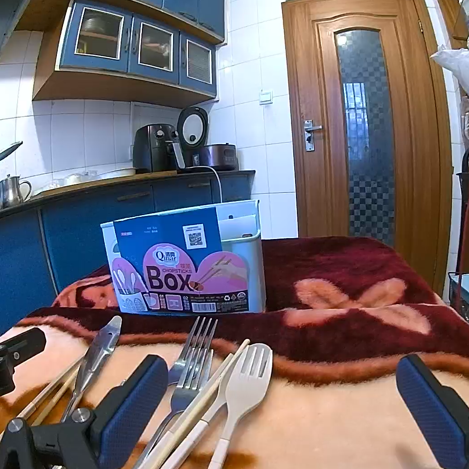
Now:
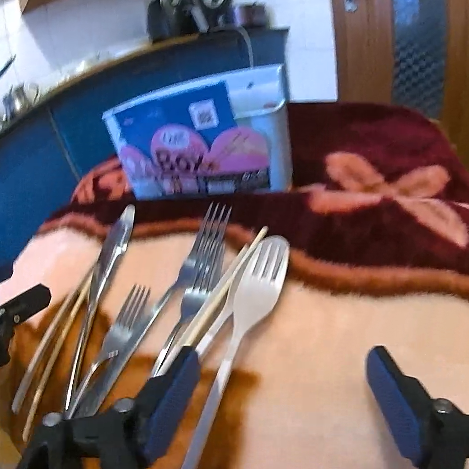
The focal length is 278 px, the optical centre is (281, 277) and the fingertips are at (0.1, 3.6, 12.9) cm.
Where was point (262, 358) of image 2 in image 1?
[256, 441]
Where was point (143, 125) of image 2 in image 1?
[138, 240]
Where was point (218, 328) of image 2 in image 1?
[211, 417]
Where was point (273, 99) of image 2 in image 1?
[251, 229]
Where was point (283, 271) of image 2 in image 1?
[269, 370]
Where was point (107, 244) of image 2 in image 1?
[94, 345]
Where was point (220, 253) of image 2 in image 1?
[208, 358]
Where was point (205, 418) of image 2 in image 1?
out of view
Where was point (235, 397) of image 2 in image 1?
out of view
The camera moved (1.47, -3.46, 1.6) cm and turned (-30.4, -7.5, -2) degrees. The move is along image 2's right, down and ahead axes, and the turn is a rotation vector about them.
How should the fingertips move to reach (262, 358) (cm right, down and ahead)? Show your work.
In image 1: (256, 441)
Lens distortion: too large to triangulate
Depth: about 14.8 cm
Right of the camera: about -1.0 cm
Down from the camera: about 4.5 cm
Offset = (right, down, depth) - fingertips = (-1.0, 4.5, 14.8) - (0.1, 3.6, 12.9) = (-1.1, 0.9, 1.9) cm
If I closed now, would that point be between the fingertips? no
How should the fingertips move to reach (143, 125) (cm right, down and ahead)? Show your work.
In image 1: (138, 240)
Lens distortion: too large to triangulate
Depth: about 19.8 cm
Right of the camera: about -12.3 cm
Down from the camera: about -13.6 cm
Offset = (right, down, depth) - fingertips = (-12.3, -13.6, 19.8) - (0.1, 3.6, 12.9) = (-12.4, -17.2, 6.9) cm
If I closed now, would that point be between the fingertips? no
